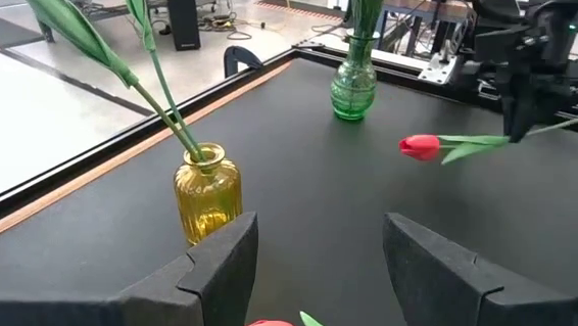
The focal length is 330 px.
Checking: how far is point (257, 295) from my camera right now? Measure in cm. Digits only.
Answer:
29.9
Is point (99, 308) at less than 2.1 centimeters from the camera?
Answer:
no
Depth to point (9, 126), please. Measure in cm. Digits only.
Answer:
236.3
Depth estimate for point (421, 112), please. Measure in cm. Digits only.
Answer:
60.0
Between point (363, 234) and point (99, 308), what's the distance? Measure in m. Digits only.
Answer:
0.349
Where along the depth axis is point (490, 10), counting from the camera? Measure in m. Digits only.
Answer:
0.529
